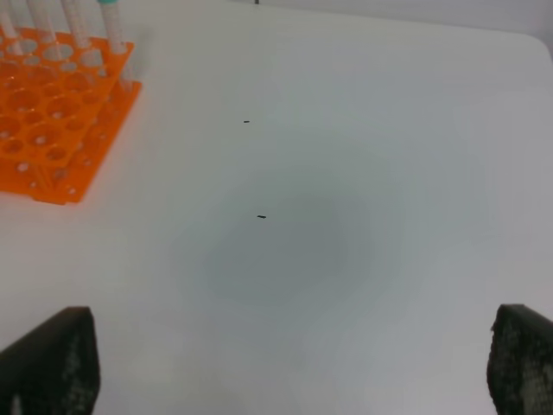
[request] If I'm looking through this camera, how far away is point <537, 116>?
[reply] 58.5 cm.
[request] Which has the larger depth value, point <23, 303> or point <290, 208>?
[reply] Point <290, 208>.
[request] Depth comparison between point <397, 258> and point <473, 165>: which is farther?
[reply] Point <473, 165>.
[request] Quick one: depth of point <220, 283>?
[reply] 43.1 cm.
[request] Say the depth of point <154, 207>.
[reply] 48.1 cm.
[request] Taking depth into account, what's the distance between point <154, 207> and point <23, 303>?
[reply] 13.1 cm.
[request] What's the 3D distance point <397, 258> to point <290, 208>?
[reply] 10.6 cm.
